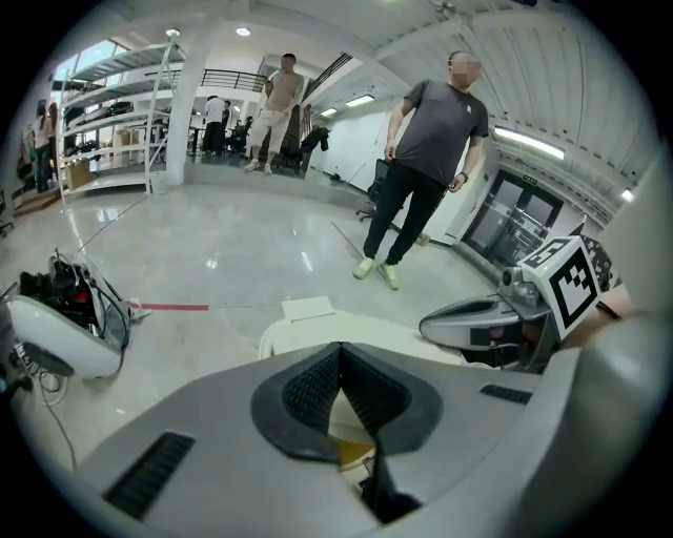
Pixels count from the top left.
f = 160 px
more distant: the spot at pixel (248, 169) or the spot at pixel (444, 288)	spot at pixel (248, 169)
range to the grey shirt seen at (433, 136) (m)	0.75
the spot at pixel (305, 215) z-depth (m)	1.87
